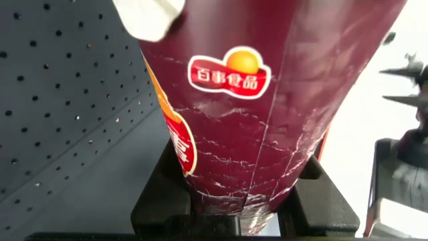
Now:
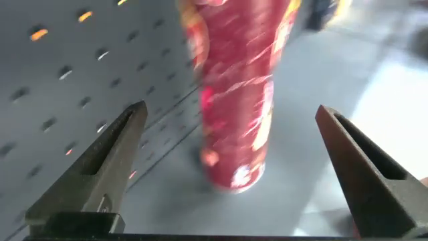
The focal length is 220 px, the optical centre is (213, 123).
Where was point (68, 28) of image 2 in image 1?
[80, 54]
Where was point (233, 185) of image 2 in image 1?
[176, 145]
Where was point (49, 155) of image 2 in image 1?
[64, 123]
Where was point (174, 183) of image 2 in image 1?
[137, 148]
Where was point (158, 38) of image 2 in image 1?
[125, 56]
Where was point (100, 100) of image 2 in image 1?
[92, 92]
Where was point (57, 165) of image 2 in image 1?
[67, 130]
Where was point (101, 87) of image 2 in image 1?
[94, 84]
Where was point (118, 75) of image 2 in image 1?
[102, 77]
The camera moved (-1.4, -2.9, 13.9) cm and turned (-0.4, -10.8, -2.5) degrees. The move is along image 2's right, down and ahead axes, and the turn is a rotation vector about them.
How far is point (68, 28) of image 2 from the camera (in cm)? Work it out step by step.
Same point in image 1: (80, 54)
Lens distortion: small
Corrected for the turn = (80, 54) rotated by (0.4, 10.8, 2.5) degrees = (134, 54)
Shift in x = 134 − 68 = 66 px
Pixels from centre = 134 − 213 = -79 px
Depth = (focal length × move right − pixels from centre × move ahead) / shift = (220 × (-1.4) − (-79) × 13.9) / 66 = (-308 − (-1098.1)) / 66 = 790.1 / 66 = 12.0 cm
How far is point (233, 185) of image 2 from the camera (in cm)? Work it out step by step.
Same point in image 1: (176, 145)
Lens distortion: small
Corrected for the turn = (176, 145) rotated by (0.4, 10.8, 2.5) degrees = (217, 142)
Shift in y = 142 − 185 = -43 px
Pixels from centre = 142 − 123 = 19 px
Depth = (focal length × move down − pixels from centre × move ahead) / shift = (220 × (-2.9) − 19 × 13.9) / (-43) = (-638 − 264.1) / (-43) = -902.1 / (-43) = 21.0 cm
